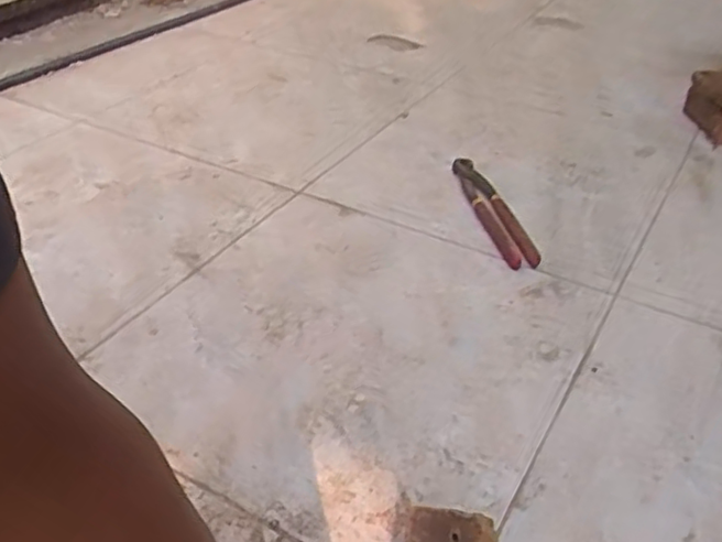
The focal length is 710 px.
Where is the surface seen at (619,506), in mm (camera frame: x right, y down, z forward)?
(194, 176, 530)

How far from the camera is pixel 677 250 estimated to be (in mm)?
790

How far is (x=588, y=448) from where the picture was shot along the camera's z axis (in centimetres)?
57.0

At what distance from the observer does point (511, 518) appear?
52.7cm

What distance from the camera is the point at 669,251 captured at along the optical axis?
78.7 centimetres

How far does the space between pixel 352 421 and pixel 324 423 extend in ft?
0.08

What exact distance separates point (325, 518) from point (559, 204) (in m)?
0.54

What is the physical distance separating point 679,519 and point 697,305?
268 mm

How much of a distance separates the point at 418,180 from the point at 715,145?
45.2cm

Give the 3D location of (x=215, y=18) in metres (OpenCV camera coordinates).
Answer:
(-0.313, -0.542, 1.516)

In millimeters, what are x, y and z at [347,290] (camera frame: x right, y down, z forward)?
(-14, 20, 743)

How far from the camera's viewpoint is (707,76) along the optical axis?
1.09 meters

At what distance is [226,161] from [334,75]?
36.5 cm

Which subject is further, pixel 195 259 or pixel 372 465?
pixel 195 259

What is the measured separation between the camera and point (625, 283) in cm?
74.4

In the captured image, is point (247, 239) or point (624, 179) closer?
point (247, 239)

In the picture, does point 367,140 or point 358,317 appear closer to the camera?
point 358,317

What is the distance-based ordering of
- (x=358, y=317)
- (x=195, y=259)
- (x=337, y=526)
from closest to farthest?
(x=337, y=526) → (x=358, y=317) → (x=195, y=259)

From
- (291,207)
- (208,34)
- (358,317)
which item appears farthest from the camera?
(208,34)

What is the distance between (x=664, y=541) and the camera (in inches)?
19.96

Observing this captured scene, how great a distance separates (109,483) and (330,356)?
1.475ft

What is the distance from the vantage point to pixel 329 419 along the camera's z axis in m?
0.60

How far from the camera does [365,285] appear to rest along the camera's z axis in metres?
0.75
